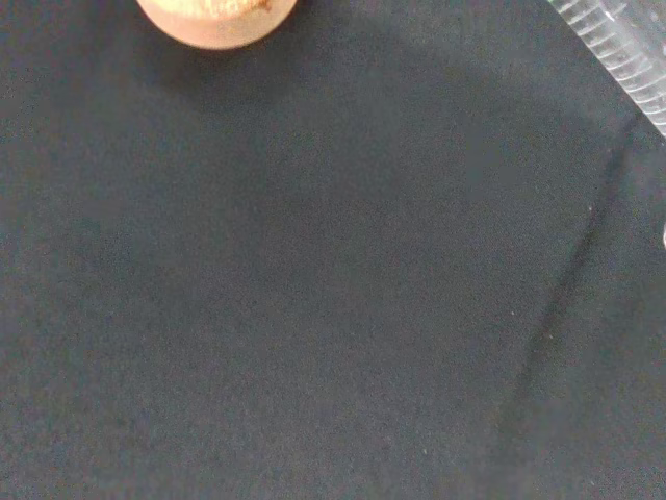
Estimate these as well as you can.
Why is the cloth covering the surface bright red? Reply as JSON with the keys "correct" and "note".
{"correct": false, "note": "The cloth is a dark, nearly black colour, not bright red."}
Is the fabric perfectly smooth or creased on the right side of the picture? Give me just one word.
Creased
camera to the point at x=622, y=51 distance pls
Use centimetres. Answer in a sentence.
The distance from the camera to the point at x=622, y=51 comes out to 26.9 centimetres.
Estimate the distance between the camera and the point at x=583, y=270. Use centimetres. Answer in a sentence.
Measured from the camera, the point at x=583, y=270 is 27.6 centimetres away.
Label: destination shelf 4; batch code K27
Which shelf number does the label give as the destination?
The label gives shelf 4 as the destination.
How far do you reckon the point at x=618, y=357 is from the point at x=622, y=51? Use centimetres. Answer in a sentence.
As the crow flies, the point at x=618, y=357 to the point at x=622, y=51 is 12.9 centimetres.
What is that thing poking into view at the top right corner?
A clear, ridged plastic object
